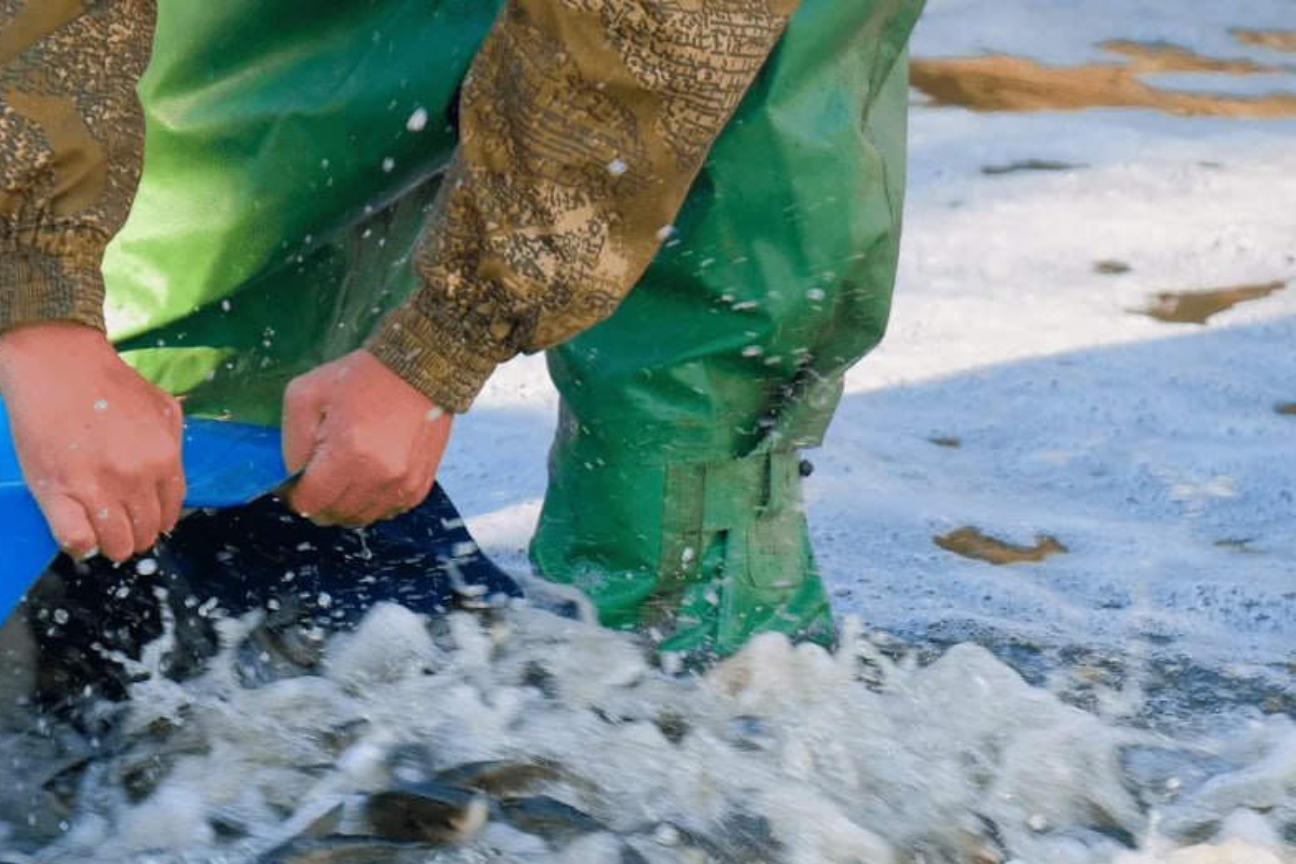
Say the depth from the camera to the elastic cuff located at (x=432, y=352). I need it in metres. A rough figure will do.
About 2.5 metres.

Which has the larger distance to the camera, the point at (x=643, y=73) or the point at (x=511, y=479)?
My answer is the point at (x=511, y=479).

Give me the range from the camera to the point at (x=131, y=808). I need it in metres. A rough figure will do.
The point at (x=131, y=808) sits about 2.6 metres away.

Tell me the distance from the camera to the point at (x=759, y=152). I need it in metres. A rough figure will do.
Its depth is about 2.7 metres.

